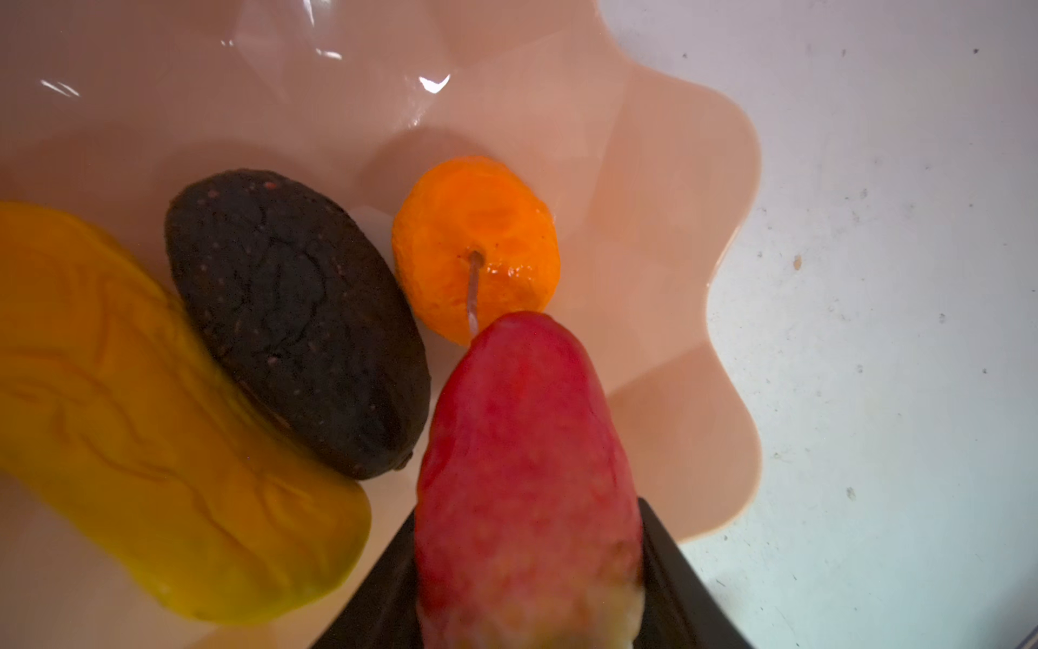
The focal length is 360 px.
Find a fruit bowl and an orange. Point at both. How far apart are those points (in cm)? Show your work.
Fruit bowl: at (337, 93), depth ≈ 12.0 cm
Orange: at (470, 208), depth ≈ 10.3 cm
Difference across the image ≈ 6.2 cm
Depth difference = 12.0 - 10.3 = 1.7 cm
Distance = sqrt(difference across the image^2 + depth difference^2) = sqrt(6.2^2 + 1.7^2) = 6.4 cm
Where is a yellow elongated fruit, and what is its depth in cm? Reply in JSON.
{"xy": [135, 438], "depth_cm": 7.8}
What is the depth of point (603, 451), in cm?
7.4
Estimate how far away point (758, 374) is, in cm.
19.8
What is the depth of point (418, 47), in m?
0.119
